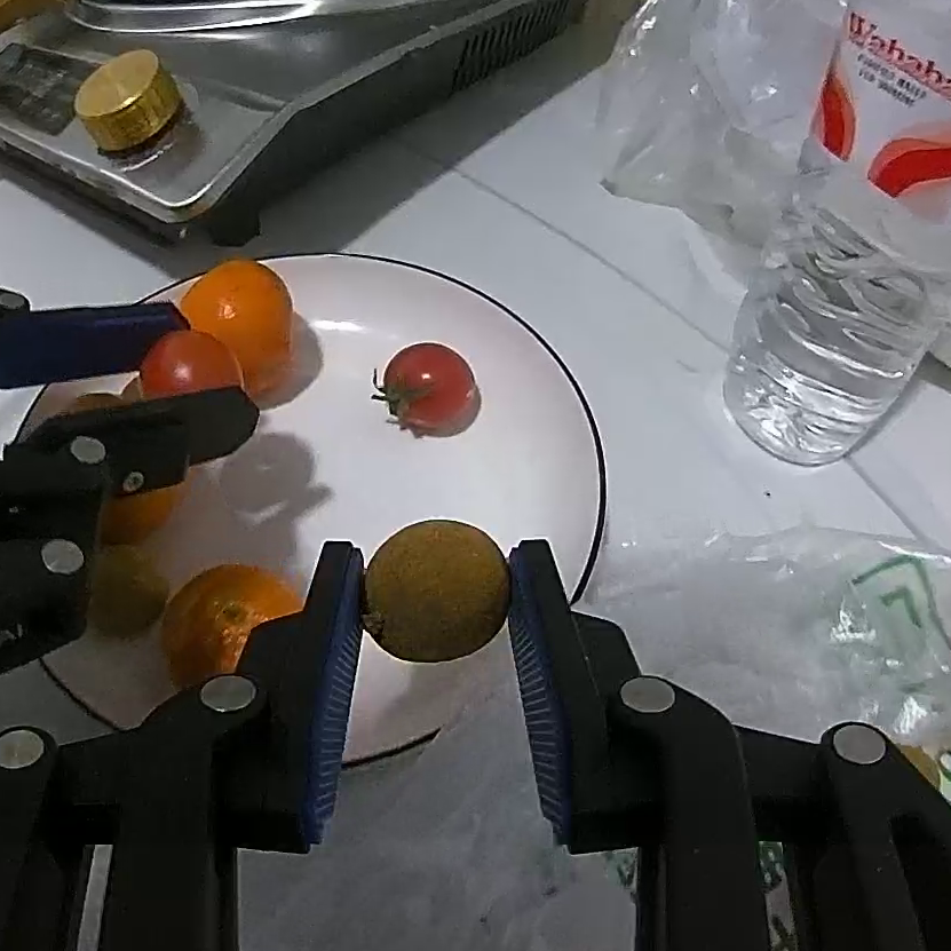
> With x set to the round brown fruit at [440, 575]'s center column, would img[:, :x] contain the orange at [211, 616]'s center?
Yes
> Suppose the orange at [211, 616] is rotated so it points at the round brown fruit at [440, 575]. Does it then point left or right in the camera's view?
Right
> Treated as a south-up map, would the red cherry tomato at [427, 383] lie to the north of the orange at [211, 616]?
No
